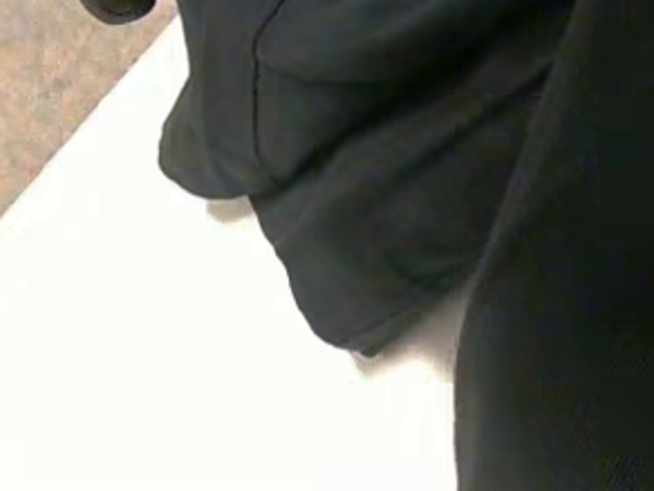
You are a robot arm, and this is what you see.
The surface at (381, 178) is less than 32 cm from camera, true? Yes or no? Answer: yes
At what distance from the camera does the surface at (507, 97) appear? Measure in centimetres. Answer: 22.9 cm from the camera.
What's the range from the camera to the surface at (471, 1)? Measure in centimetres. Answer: About 23.1 cm from the camera.
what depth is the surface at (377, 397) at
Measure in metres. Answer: Roughly 0.231 m from the viewpoint.
